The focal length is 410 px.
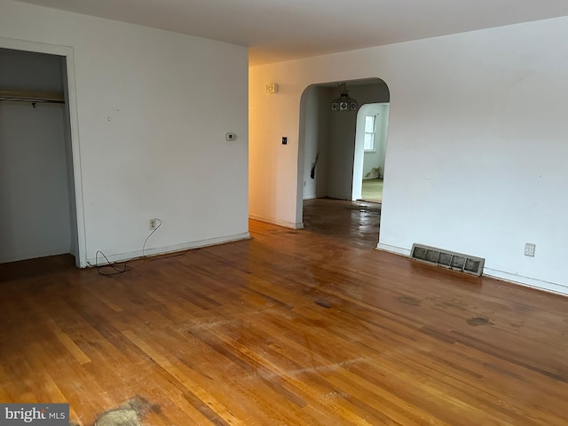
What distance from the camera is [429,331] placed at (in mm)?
2949

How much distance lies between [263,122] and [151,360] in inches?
183

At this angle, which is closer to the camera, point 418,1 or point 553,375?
point 553,375

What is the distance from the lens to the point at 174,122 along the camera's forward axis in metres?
4.61

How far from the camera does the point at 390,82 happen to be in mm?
4766

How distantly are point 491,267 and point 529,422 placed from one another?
241 centimetres

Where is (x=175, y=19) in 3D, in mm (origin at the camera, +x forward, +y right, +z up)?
(3910, -1046, 1857)

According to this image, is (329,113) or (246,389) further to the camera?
(329,113)

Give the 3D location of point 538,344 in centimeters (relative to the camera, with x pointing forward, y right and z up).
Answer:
(281, 176, -91)

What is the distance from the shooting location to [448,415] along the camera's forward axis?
6.69 feet

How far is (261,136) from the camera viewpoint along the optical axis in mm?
6512

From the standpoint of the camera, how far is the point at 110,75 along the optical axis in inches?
160

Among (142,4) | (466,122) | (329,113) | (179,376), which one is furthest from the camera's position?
(329,113)

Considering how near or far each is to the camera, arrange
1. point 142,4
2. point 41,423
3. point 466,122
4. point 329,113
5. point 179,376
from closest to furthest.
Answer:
point 41,423
point 179,376
point 142,4
point 466,122
point 329,113

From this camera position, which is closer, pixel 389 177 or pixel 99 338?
pixel 99 338

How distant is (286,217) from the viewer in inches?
247

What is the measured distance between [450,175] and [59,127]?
169 inches

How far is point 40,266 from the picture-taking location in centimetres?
419

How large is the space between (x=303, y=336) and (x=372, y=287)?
1226mm

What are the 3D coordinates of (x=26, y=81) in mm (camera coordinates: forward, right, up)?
(4219, -2675, 1368)

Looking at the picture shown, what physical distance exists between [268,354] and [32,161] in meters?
3.46

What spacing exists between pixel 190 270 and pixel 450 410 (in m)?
2.81

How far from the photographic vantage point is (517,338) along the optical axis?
2.89m
